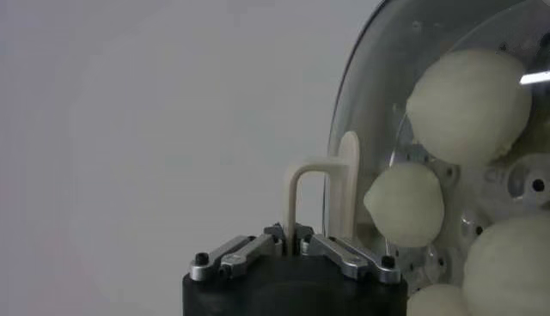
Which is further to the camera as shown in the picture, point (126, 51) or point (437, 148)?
point (126, 51)

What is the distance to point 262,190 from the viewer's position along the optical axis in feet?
1.78

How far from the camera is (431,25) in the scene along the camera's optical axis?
19.7 centimetres

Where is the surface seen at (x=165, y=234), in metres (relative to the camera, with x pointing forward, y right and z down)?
(0.548, -0.215, 0.147)

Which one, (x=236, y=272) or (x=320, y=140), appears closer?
(x=236, y=272)

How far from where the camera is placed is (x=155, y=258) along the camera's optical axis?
1.816 feet

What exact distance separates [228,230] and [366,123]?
371mm

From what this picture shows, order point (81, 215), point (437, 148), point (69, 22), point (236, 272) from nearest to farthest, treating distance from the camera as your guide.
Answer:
point (236, 272)
point (437, 148)
point (69, 22)
point (81, 215)

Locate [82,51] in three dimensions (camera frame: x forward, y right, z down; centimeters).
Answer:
(49.6, -34.3, -19.2)

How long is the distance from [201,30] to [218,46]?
0.04 metres

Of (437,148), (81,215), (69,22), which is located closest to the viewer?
(437,148)

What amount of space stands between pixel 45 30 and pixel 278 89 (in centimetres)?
42.1

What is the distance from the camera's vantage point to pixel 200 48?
502 mm

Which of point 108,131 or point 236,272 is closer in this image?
point 236,272

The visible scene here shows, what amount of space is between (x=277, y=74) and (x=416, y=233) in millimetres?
376

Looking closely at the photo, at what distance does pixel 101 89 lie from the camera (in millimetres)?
507

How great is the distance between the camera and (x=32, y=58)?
0.50m

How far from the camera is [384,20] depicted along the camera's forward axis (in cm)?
19.0

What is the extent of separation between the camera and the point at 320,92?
1.713ft

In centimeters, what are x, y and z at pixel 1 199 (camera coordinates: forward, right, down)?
(53.1, -52.0, 7.7)

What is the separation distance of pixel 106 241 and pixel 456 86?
615 millimetres

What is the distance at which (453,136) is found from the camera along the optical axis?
0.580 feet

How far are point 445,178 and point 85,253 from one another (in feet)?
2.06
